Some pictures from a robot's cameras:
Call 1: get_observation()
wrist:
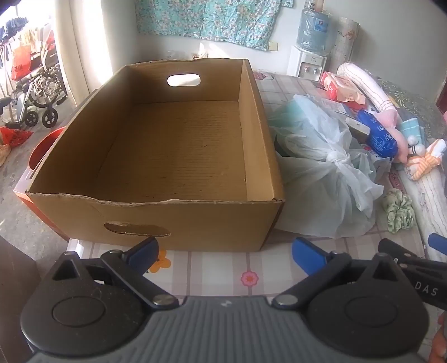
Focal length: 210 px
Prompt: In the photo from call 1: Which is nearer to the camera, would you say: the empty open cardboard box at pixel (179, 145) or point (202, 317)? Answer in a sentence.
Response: That would be point (202, 317).

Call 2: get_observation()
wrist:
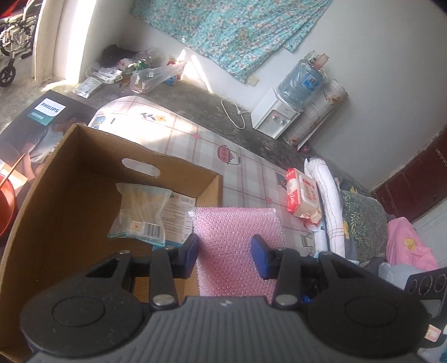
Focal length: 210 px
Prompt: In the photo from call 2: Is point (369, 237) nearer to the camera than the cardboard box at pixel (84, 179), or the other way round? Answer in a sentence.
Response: The closer one is the cardboard box at pixel (84, 179).

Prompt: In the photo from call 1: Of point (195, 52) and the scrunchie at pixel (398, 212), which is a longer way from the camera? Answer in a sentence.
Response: Point (195, 52) is further.

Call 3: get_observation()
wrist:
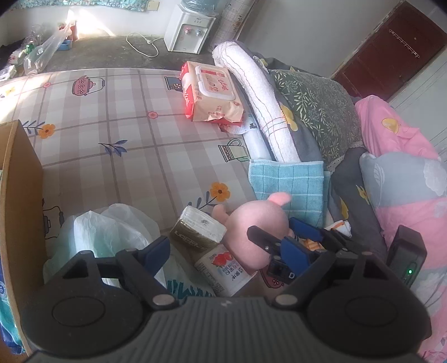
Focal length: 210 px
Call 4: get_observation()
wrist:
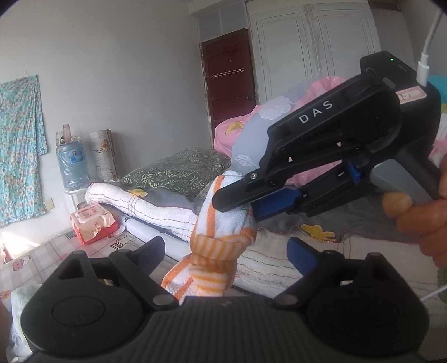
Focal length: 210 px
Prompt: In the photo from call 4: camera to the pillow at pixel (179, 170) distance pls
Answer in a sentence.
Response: It's about 611 millimetres away.

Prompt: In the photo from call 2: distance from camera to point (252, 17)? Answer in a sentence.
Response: The depth is 1198 millimetres.

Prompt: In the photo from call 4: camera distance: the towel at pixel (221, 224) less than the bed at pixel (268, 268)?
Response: Yes

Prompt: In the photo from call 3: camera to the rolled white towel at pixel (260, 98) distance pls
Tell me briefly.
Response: Roughly 396 millimetres from the viewpoint.

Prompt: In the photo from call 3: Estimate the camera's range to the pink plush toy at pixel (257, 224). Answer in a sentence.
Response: It's about 261 millimetres away.

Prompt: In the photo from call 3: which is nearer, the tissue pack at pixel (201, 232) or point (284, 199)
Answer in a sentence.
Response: The tissue pack at pixel (201, 232) is closer.

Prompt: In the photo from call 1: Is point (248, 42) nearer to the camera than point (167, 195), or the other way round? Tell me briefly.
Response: Point (167, 195), I think.

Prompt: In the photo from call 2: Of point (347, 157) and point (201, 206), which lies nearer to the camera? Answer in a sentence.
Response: Point (201, 206) is nearer.

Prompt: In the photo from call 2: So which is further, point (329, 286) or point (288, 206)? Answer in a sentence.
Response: Point (288, 206) lies farther out.

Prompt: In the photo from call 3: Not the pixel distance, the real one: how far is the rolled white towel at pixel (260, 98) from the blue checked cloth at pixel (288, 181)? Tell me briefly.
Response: 184 millimetres

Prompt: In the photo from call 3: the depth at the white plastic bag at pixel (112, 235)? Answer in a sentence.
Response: The white plastic bag at pixel (112, 235) sits about 165 millimetres away.

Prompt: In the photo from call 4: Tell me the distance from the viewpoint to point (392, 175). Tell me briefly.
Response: 118 millimetres from the camera.

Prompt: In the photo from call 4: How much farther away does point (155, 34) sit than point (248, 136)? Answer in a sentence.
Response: It's 1346 millimetres farther away.

